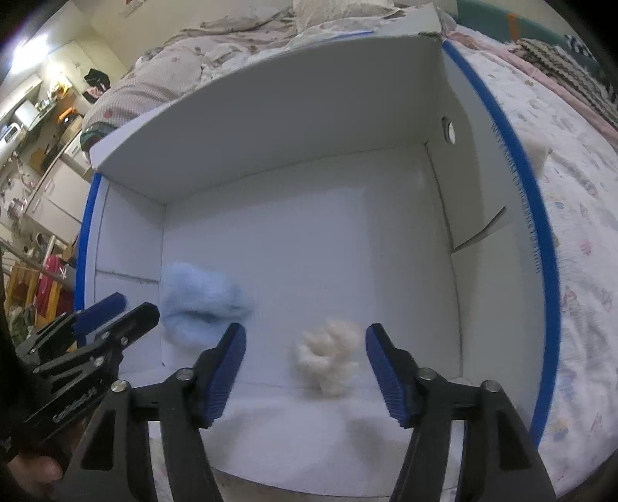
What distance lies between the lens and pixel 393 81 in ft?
0.39

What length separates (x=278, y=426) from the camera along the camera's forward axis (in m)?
0.12

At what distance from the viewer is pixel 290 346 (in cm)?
19.7

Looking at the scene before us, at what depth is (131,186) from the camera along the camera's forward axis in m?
0.21

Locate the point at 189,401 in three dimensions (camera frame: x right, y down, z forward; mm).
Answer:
(-40, 45, 64)

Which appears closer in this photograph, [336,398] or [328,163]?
[336,398]

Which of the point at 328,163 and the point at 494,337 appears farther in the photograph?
the point at 328,163

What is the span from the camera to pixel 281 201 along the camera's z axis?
222 mm

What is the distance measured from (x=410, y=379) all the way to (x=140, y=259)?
290mm

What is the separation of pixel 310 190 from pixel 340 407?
0.611 ft

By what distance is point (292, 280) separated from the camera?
0.21 m

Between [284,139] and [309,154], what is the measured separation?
3.1cm

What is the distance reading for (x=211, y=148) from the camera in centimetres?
18.7

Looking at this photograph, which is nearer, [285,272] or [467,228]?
[467,228]

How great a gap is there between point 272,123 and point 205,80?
0.77 m

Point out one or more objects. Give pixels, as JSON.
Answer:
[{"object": "bed", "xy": [572, 216]}]

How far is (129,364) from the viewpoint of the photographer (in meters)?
0.20

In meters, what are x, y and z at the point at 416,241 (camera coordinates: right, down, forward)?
(0.090, -0.021, 0.179)
